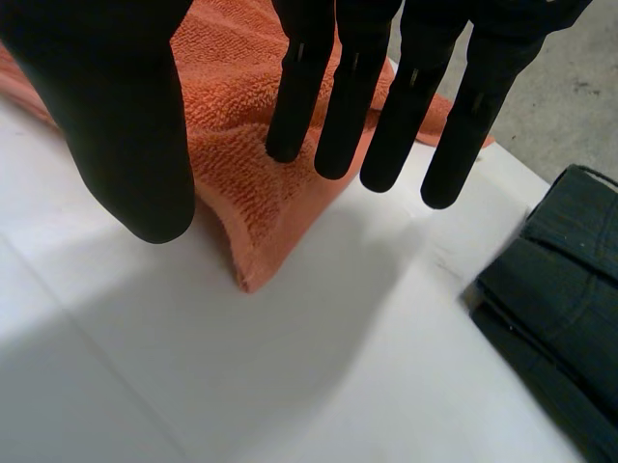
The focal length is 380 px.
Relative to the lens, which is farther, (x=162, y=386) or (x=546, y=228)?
(x=546, y=228)

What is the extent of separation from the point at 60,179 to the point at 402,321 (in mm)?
138

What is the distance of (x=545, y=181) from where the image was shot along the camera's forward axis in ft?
1.635

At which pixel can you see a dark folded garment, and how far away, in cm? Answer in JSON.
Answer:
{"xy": [555, 280], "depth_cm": 16.5}

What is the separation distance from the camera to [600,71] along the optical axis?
44.1cm

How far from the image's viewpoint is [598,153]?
0.472 metres

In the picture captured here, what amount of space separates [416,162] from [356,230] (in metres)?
0.128

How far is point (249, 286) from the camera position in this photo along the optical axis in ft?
0.424

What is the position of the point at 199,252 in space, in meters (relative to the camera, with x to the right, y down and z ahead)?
(-0.036, 0.008, 0.128)

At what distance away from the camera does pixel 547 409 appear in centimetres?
15.9

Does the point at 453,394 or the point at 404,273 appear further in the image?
the point at 404,273

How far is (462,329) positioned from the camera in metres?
0.173

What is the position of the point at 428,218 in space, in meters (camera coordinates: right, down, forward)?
(0.076, -0.006, 0.236)

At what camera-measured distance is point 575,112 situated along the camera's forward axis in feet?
1.537

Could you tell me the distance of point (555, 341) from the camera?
0.508 ft

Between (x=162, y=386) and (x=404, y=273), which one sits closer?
(x=162, y=386)

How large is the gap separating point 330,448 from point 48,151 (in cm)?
13.3

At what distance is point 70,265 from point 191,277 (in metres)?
0.034
